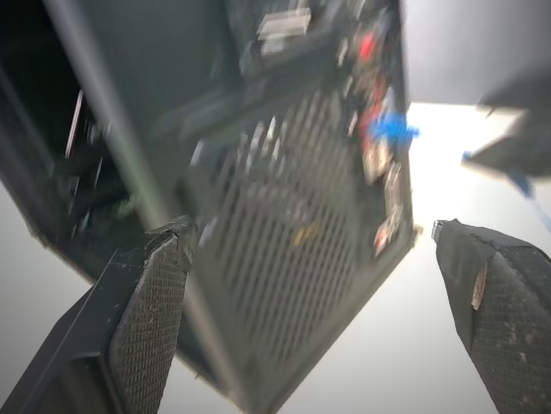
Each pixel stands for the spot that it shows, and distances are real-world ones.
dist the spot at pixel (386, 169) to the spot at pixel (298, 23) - 124 millimetres.
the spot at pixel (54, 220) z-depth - 359 millimetres.
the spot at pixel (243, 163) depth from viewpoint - 169 millimetres.
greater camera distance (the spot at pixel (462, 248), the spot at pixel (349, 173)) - The spot at pixel (349, 173).
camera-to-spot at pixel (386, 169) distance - 262 millimetres.
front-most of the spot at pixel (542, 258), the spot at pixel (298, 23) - The spot at pixel (542, 258).
